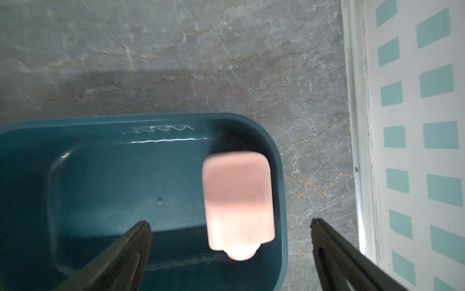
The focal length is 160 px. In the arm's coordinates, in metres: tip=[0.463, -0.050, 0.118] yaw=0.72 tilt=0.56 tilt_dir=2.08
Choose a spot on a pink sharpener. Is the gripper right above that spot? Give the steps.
Pink sharpener: at (237, 204)
Spot straight below the gripper: (225, 217)
Gap right in the image ~ 0.009 m
Gap up in the image ~ 0.009 m
Image right, in the arm's axes = (cos(yaw), sin(yaw)) = (cos(0.72), sin(0.72)) = (0.752, 0.659)
Image up, in the arm's axes = (-sin(yaw), cos(yaw)) = (-0.659, 0.752)
Move = gap right * image right + gap up * image up = 0.009 * (0.752, 0.659) + 0.009 * (-0.659, 0.752) = (0.001, 0.013) m
New position = tip + move = (0.463, -0.050) + (0.001, 0.013) = (0.464, -0.037) m
Length of the move = sqrt(0.001**2 + 0.013**2) = 0.013 m
Lined up (within 0.02 m)? 0.013 < 0.02, so yes
